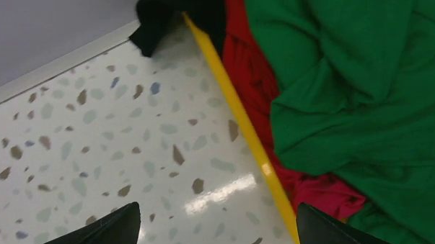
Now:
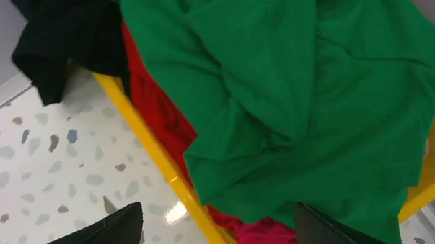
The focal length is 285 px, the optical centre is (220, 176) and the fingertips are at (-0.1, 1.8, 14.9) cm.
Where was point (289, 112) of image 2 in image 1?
[376, 73]
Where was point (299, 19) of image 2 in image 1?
out of view
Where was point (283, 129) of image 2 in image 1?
[368, 87]
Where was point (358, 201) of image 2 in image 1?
[419, 169]
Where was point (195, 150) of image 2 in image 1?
[283, 99]
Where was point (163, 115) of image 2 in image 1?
[250, 73]
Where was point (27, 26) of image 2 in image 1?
out of view
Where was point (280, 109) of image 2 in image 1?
[368, 70]
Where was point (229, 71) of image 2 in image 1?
[329, 32]
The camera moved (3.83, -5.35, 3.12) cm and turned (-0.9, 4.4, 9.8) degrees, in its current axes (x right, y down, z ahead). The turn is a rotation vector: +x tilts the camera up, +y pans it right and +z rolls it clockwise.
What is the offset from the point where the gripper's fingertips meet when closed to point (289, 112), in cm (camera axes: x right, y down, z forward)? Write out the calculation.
Match in image 1: (376, 73)
Lens distortion: small
With the camera's turn undone = (376, 73) rotated by (0.9, -4.4, -9.8) degrees = (330, 49)
Shift in y = 49 − 112 = -63 px
Pixels from centre = 49 − 176 = -127 px
Depth = (focal length × move down − pixels from centre × move ahead) ÷ shift = (285 × (-5.35) − (-127) × 3.12) ÷ (-63) = (-1524.75 − (-396.24)) ÷ (-63) = -1128.51 ÷ (-63) = 17.9 cm
Right of the camera = (x − centre x) × depth ÷ focal length = (289 − 220) × 17.9 ÷ 285 = 4.3 cm
Down from the camera = (y − centre y) × depth ÷ focal length = (112 − 176) × 17.9 ÷ 285 = -4.0 cm
From the fingertips = (right, down, depth) − fingertips = (4.3, -4.0, 17.9) − (-0.1, 1.8, 14.9) = (4.4, -5.8, 3.0) cm
Would the fingertips close on that exact spot? no
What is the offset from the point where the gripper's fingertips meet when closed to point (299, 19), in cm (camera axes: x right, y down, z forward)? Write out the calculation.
Match in image 1: out of view, so can't triangulate
Depth by eye ≈ 16.4 cm
Right of the camera ≈ 4.6 cm
Down from the camera ≈ -9.2 cm
From the fingertips = (right, down, depth) − fingertips = (4.6, -9.2, 16.4) − (-0.1, 1.8, 14.9) = (4.7, -11.0, 1.5) cm
Would the fingertips close on that exact spot? no
